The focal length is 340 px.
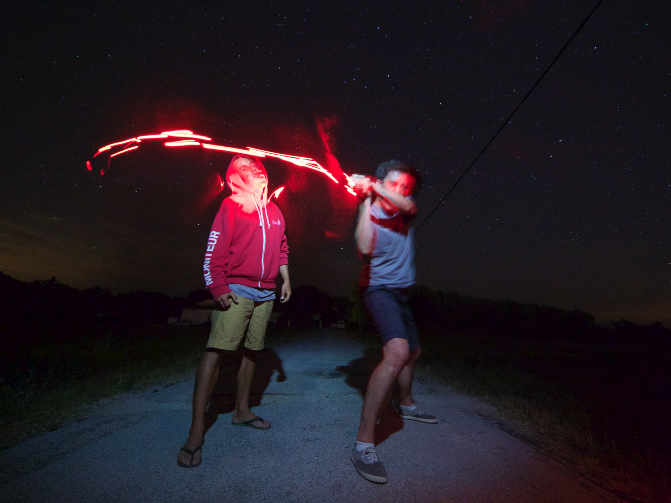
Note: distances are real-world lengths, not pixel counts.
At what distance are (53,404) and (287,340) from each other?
37.4ft

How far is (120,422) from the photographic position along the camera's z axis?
2872 mm

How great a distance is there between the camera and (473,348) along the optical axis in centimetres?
1769

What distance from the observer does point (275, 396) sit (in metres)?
3.70

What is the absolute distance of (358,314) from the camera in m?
49.8

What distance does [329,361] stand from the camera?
6792 mm

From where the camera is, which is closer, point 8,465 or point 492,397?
point 8,465

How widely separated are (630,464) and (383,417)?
1.84 m

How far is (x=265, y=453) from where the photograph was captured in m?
2.25

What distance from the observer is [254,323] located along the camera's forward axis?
2733 mm

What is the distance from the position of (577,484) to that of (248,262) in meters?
2.60

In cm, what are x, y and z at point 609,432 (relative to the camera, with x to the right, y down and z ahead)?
(291, 192, 346)

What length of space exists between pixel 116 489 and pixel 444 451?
1991mm

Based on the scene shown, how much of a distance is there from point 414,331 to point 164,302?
72.1 metres

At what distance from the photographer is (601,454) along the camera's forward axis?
2555 mm

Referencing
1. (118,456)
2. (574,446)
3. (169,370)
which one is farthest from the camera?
(169,370)

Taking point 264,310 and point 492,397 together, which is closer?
point 264,310

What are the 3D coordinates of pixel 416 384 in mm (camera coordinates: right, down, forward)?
(1165, 1904, 4783)

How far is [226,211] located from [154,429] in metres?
1.77

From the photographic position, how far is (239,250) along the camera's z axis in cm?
260

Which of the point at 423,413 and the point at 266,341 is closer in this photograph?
the point at 423,413

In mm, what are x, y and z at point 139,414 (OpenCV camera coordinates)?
(-1752, 1460, 3124)

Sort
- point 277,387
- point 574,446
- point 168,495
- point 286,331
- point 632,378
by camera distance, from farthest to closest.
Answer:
point 286,331 → point 632,378 → point 277,387 → point 574,446 → point 168,495
